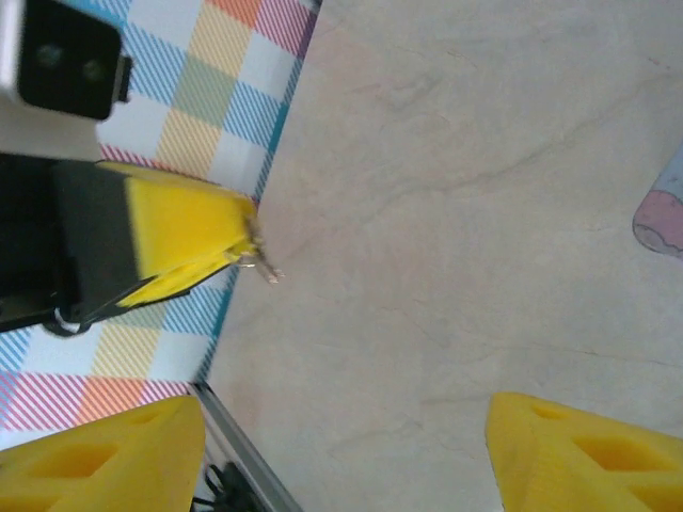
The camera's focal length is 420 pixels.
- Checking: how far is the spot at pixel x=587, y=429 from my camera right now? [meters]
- About 0.071 meters
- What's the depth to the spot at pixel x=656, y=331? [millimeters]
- About 237 millimeters
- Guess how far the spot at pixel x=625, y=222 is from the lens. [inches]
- About 10.3 inches
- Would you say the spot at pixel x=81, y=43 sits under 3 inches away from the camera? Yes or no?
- No
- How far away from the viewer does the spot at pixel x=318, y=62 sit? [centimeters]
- About 64.2 centimeters
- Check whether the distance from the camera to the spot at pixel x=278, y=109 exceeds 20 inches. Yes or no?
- Yes
